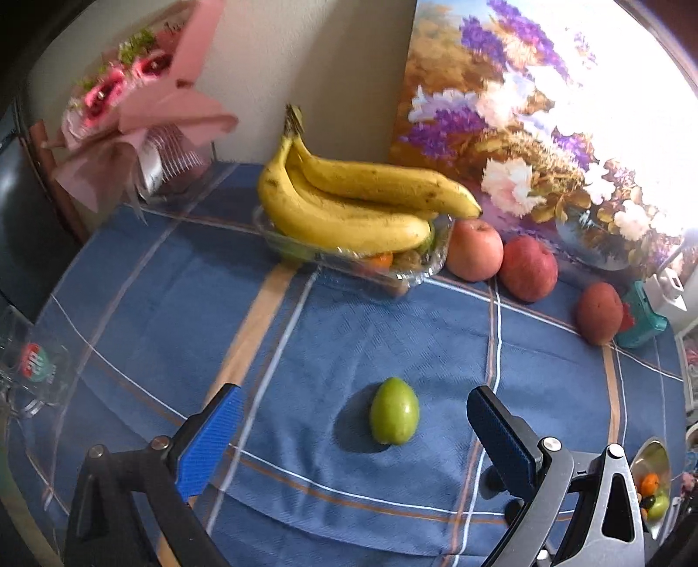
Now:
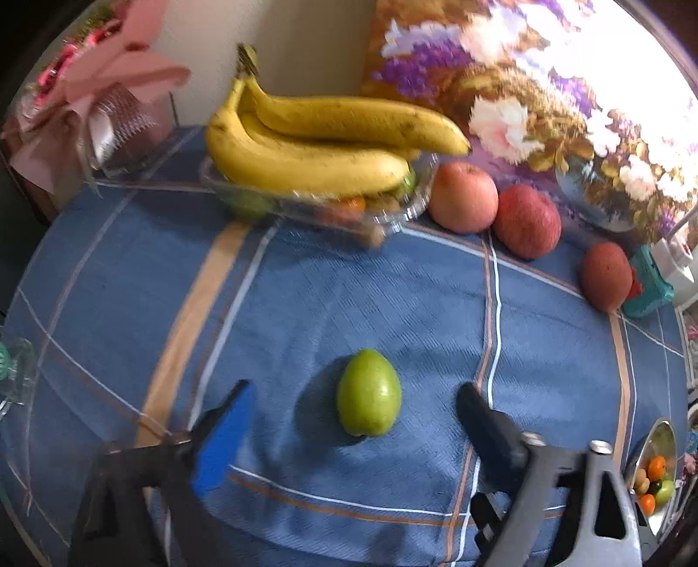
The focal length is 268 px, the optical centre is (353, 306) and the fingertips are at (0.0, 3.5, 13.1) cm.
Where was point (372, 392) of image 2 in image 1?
[397, 409]
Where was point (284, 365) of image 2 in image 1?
[326, 389]
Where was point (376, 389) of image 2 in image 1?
[401, 407]
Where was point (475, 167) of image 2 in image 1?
[484, 224]
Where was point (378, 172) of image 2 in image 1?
[406, 235]
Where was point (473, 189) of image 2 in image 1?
[482, 244]
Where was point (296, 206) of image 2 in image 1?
[339, 260]
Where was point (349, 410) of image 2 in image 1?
[379, 423]
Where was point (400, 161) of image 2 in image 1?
[423, 223]
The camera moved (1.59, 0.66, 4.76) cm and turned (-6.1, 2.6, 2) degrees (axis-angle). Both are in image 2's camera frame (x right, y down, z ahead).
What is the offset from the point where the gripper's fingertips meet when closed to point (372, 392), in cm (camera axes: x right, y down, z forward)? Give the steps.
In image 1: (397, 409)
Lens distortion: too large to triangulate
Depth ≈ 13.8 cm
Right of the camera ≈ 1.0 cm
Down from the camera ≈ 4.6 cm
Offset = (right, down, depth) − fingertips = (1.0, 4.6, 13.8) − (0.0, 3.5, 13.1) = (1.0, 1.1, 0.7) cm
Would the fingertips close on that exact spot? maybe
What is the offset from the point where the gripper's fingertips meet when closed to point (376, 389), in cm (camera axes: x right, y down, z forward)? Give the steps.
In image 1: (401, 407)
Lens distortion: too large to triangulate
Depth ≈ 13.9 cm
Right of the camera ≈ 1.3 cm
Down from the camera ≈ 4.5 cm
Offset = (right, down, depth) − fingertips = (1.3, 4.5, 13.9) − (0.0, 3.5, 13.1) = (1.3, 1.0, 0.8) cm
Would the fingertips close on that exact spot? maybe
